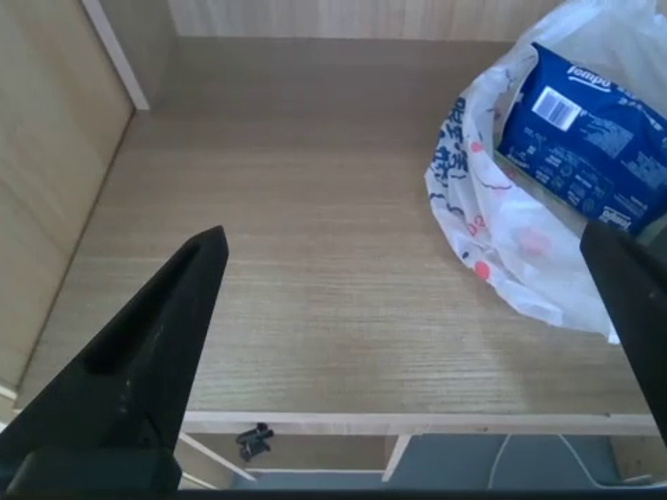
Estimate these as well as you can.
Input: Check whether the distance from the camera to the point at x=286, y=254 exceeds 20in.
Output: No.
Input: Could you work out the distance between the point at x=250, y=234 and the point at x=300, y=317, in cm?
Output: ~9.3cm.
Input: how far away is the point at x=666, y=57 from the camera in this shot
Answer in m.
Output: ~0.375m.
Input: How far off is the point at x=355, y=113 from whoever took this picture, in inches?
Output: ~19.4in.
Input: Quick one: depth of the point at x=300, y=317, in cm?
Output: ~36.5cm.
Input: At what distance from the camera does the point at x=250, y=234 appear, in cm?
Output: ~41.0cm.
